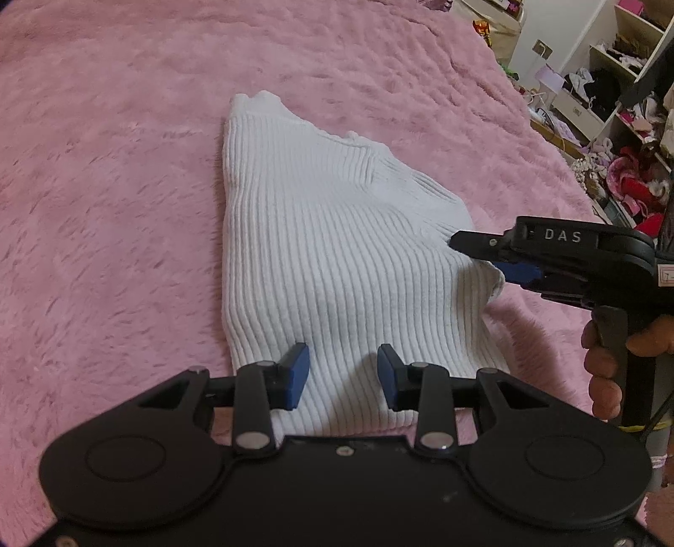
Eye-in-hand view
Is the camera closer to the point at (337, 391) than to the pink fuzzy bed located at (105, 189)? (Y/N) Answer: Y
Is the camera closer to the point at (444, 409) than to the point at (271, 224)? (Y/N) Answer: Y
Is the camera closer to the point at (168, 203) than to the point at (249, 384)? (Y/N) Answer: N
